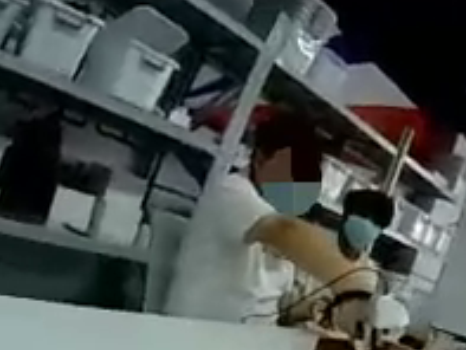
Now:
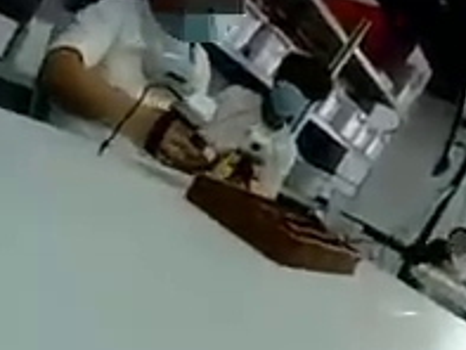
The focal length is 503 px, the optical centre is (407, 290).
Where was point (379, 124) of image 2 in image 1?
[442, 219]
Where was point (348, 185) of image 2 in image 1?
[426, 282]
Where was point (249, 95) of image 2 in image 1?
[324, 233]
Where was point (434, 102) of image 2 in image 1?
out of view
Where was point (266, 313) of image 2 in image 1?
out of view
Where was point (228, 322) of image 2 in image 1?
out of view
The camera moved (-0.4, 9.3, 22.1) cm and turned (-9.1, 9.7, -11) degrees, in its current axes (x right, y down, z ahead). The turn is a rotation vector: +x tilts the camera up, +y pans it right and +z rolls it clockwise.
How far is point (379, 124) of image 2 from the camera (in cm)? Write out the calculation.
Same point in image 1: (442, 219)
Lens distortion: too large to triangulate
Estimated depth ≈ 448.1 cm
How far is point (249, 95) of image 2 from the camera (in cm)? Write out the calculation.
Same point in image 1: (324, 233)
Lens distortion: too large to triangulate
Estimated depth ≈ 180.5 cm
